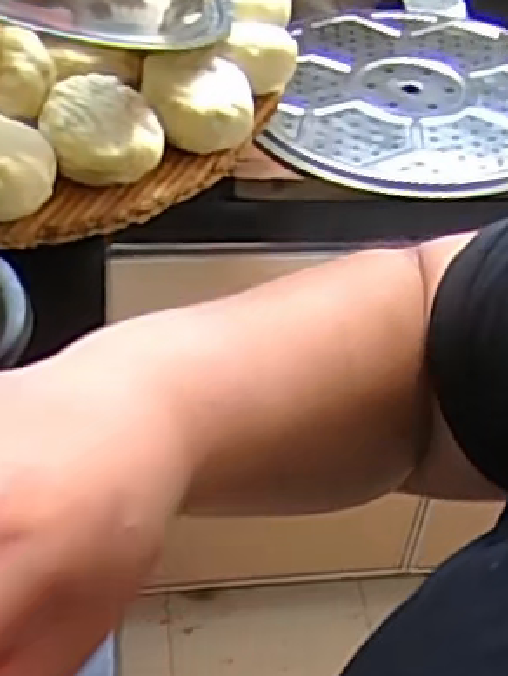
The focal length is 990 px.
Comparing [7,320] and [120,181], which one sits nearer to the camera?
[7,320]

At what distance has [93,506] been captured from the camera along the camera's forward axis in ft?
0.655

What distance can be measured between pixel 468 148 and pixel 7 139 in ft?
1.496

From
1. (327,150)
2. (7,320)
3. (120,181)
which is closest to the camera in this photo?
(7,320)

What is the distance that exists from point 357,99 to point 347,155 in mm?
93

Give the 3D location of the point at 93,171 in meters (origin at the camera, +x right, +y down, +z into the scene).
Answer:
(-0.106, -0.110, 0.663)

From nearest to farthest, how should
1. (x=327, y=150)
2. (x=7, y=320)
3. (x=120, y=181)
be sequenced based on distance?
1. (x=7, y=320)
2. (x=120, y=181)
3. (x=327, y=150)

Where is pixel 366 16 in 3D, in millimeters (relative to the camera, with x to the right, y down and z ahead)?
(124, -353, 1100)

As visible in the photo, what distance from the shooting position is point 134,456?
220 mm

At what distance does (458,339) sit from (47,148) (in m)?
0.393

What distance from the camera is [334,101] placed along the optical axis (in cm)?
96.5

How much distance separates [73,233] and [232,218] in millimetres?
251

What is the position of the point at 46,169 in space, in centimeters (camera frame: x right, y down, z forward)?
(-13.0, -10.6, 63.5)

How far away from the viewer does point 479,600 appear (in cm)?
25.8

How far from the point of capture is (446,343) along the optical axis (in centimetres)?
33.9

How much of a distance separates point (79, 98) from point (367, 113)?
1.145 feet

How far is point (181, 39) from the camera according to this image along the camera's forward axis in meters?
0.709

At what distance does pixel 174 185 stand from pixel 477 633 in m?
0.501

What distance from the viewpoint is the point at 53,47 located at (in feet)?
2.309

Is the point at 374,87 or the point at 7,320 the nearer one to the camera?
the point at 7,320

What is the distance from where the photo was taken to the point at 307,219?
903 millimetres

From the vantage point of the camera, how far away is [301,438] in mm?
300
